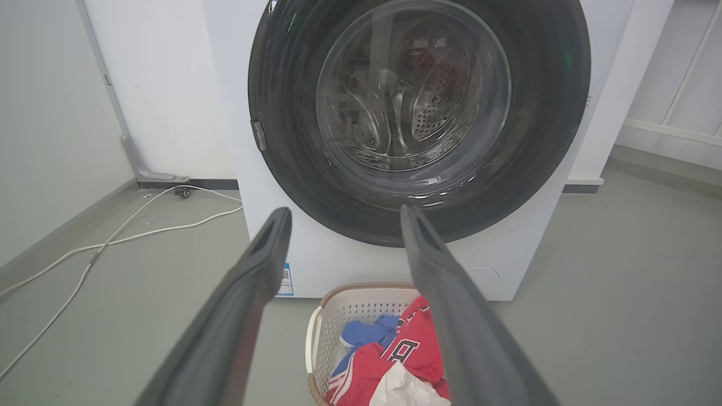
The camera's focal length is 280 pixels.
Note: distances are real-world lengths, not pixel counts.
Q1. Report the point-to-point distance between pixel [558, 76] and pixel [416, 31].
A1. 208 millimetres

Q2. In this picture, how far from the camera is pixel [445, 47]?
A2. 415 millimetres

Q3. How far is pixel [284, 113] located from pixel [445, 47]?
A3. 266 millimetres

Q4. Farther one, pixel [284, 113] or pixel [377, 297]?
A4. pixel [377, 297]

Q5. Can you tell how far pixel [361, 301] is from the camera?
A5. 566 millimetres

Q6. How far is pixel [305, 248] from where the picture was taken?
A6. 588 millimetres

